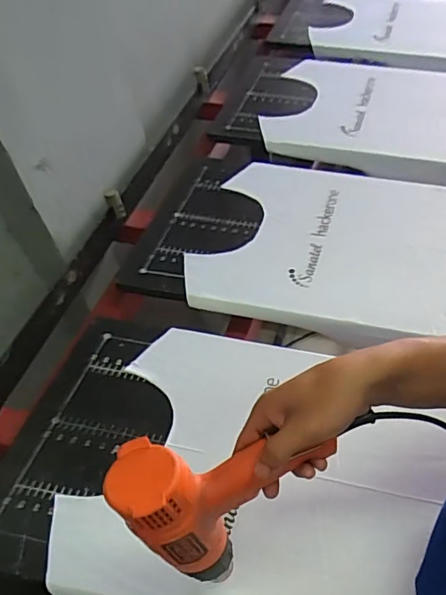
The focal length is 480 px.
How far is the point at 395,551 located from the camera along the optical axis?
483mm

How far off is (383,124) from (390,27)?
1.754 feet

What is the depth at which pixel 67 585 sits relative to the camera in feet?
1.67

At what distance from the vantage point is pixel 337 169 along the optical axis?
3.654 ft

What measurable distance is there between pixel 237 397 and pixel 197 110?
3.043 ft

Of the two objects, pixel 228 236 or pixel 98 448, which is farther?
pixel 228 236

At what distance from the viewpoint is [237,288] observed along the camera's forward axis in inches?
33.03

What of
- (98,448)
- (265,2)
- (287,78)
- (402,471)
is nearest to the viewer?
(402,471)

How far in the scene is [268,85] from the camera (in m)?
1.40

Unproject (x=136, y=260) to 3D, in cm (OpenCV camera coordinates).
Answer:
(-14.4, -4.7, 94.2)

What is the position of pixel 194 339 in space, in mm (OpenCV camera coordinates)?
(-39, 75, 776)

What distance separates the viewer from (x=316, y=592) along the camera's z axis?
0.47 metres

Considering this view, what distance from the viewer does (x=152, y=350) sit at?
77.0 cm

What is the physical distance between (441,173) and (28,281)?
853 mm

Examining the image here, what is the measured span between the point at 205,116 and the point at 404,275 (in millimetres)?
763

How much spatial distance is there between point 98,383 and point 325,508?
37.9cm

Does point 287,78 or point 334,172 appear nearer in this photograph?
point 334,172

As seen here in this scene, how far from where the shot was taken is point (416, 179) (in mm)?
1062

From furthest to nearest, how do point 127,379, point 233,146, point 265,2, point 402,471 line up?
point 265,2, point 233,146, point 127,379, point 402,471

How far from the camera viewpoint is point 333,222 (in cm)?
96.1

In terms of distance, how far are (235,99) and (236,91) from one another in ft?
0.08

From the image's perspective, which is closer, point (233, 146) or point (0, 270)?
point (0, 270)

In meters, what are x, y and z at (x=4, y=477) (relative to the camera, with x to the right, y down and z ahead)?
(-0.280, 0.242, 0.640)
